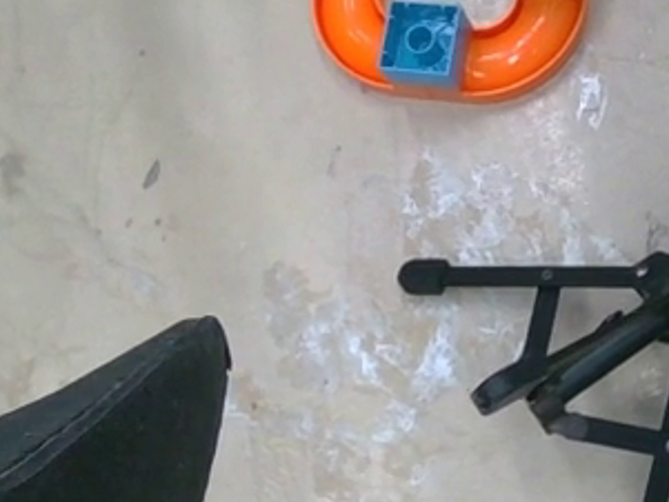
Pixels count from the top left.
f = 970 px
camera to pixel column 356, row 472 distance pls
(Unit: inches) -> Roughly 16.6 inches
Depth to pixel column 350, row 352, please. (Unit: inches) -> Roughly 17.0 inches
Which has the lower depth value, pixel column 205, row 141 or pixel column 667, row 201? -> Pixel column 667, row 201
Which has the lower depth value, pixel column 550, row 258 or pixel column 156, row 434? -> Pixel column 156, row 434
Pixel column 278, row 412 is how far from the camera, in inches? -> Roughly 17.3 inches
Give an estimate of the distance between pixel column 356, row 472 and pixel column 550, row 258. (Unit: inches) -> Roughly 4.9 inches
